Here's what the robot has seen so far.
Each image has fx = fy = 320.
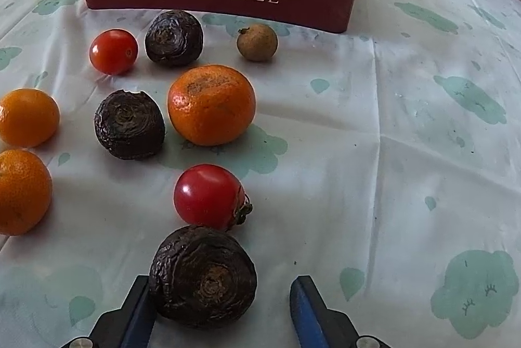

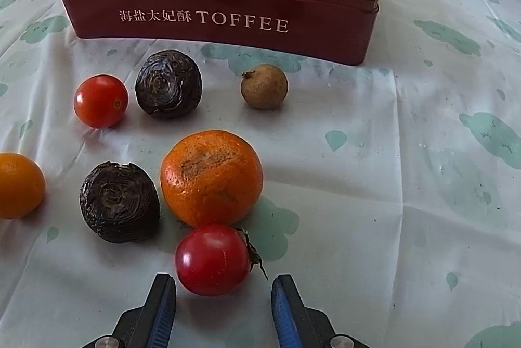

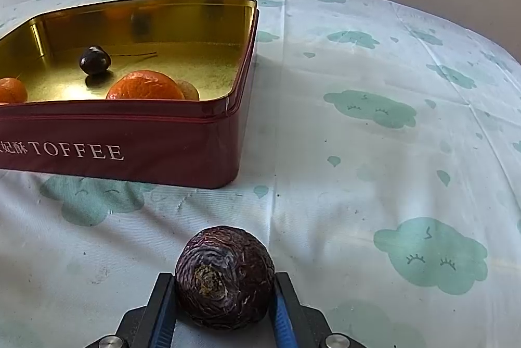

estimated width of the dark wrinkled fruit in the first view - 38 millimetres
